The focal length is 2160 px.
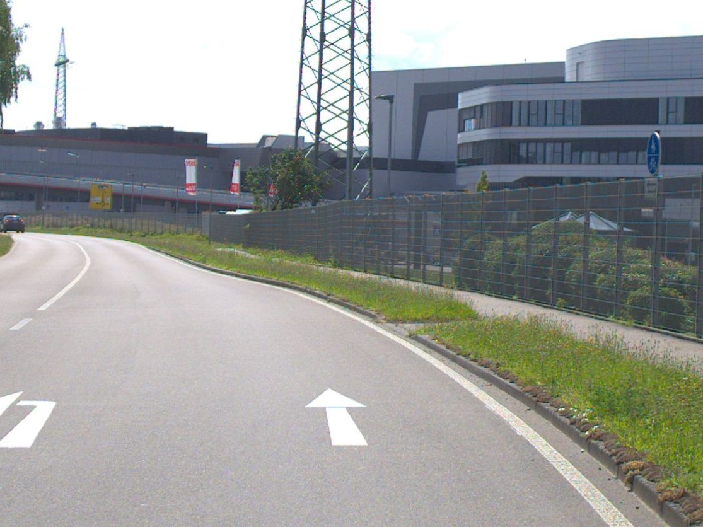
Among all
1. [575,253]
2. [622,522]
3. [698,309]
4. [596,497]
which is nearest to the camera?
[622,522]

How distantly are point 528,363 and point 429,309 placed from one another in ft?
39.6

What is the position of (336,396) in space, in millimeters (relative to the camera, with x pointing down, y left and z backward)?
(1132, 130, -18541)

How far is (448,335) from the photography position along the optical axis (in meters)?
26.1

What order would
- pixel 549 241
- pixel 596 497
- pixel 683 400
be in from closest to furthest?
pixel 596 497 → pixel 683 400 → pixel 549 241

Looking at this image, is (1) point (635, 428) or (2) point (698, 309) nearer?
(1) point (635, 428)

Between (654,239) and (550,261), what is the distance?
8.41 meters

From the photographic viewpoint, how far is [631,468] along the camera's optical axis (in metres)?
12.8

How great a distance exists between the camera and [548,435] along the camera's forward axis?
15.2 m

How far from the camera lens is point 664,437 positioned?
43.8ft

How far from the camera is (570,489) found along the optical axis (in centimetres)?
1225

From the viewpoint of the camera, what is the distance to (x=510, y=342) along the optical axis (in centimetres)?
2270

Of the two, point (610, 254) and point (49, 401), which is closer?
point (49, 401)

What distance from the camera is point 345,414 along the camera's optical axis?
55.3 feet

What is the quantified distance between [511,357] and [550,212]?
1838cm

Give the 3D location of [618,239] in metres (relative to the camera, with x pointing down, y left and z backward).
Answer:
(-0.38, -4.15, -33.69)

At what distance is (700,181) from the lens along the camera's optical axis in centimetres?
2852

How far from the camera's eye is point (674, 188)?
30.4 metres

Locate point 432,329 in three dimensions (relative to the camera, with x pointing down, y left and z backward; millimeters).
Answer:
(848, -1050, -28056)

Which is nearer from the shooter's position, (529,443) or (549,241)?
(529,443)

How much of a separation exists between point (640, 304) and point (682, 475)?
815 inches

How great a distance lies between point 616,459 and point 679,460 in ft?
4.77

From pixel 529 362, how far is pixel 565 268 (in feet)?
58.5
